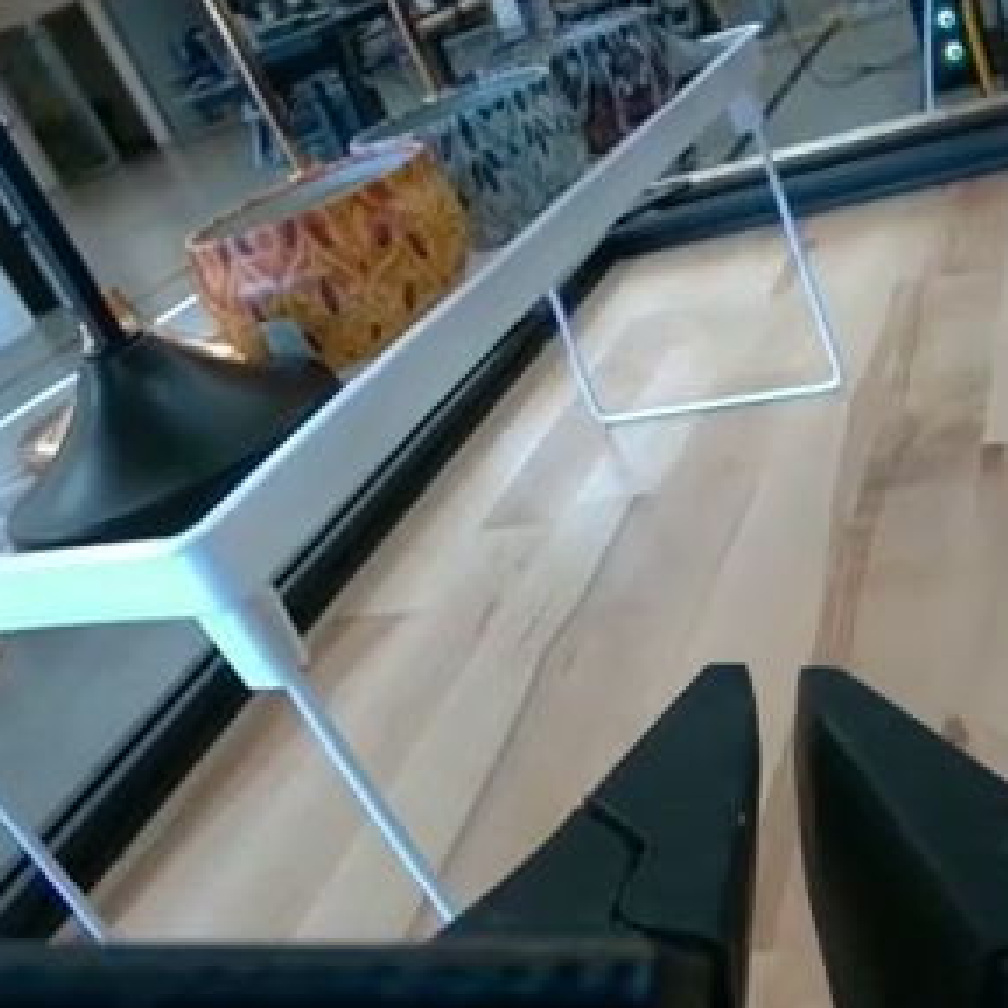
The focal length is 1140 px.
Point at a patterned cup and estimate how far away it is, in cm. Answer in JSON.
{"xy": [337, 253], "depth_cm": 24.7}
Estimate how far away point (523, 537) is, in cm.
50.9
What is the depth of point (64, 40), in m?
3.893
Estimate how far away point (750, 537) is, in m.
0.443
